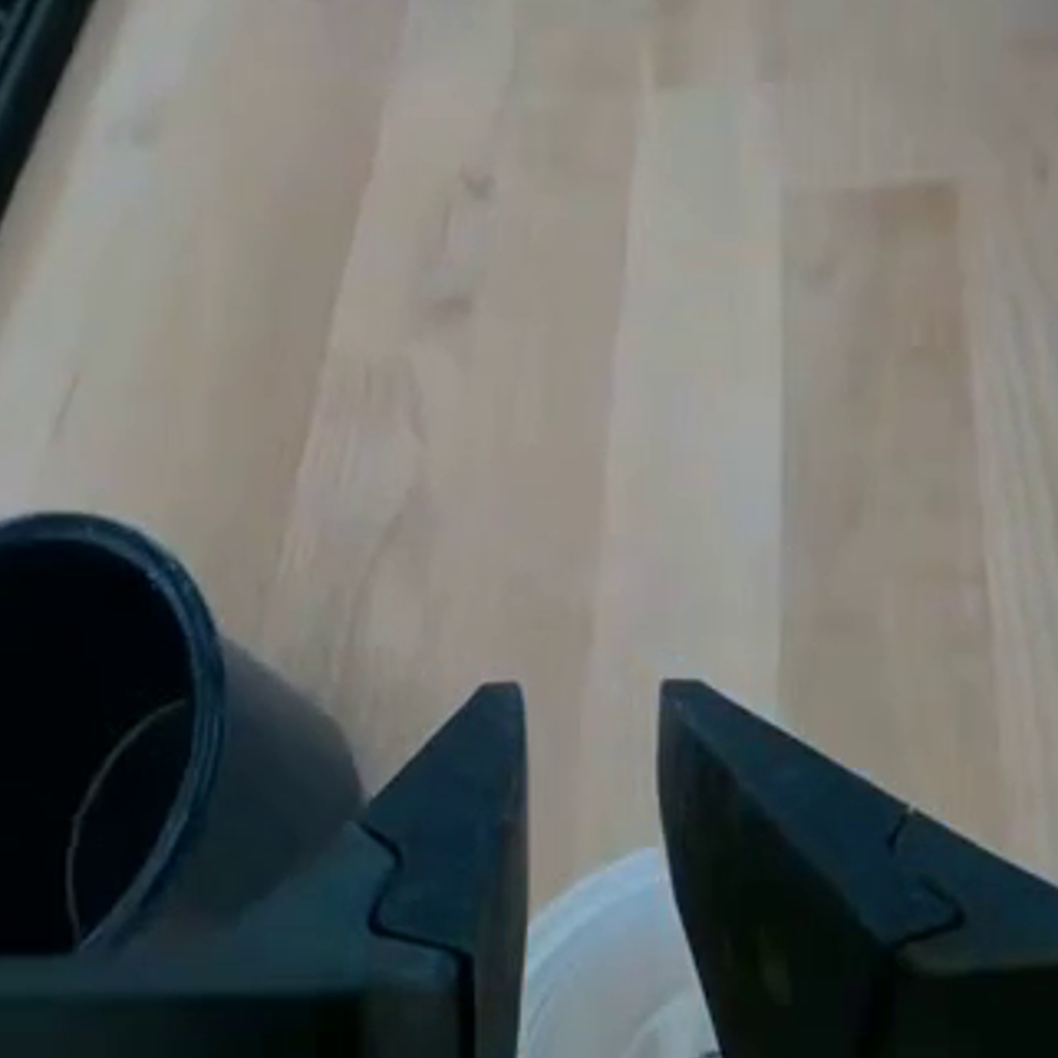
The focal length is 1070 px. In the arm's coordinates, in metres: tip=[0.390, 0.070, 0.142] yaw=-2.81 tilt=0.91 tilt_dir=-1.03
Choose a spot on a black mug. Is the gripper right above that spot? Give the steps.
Black mug: pixel (60, 779)
Going straight down, the gripper lands at: (706, 947)
Offset right in the image ~ -0.160 m
Offset up in the image ~ 0.046 m
Image right, in the arm's axes = (cos(yaw), sin(yaw)) = (cos(-2.81), sin(-2.81)) = (-0.946, -0.326)
Image up, in the arm's axes = (-sin(yaw), cos(yaw)) = (0.326, -0.946)
Move = offset right * image right + offset up * image up = -0.160 * (-0.946, -0.326) + 0.046 * (0.326, -0.946) = (0.166, 0.009) m
Goal = tip + move = (0.390, 0.070) + (0.166, 0.009) = (0.556, 0.079) m
Distance to move = sqrt(0.166**2 + 0.009**2) = 0.166 m
Lined up (within 0.02 m)? 0.166 >= 0.02, so no
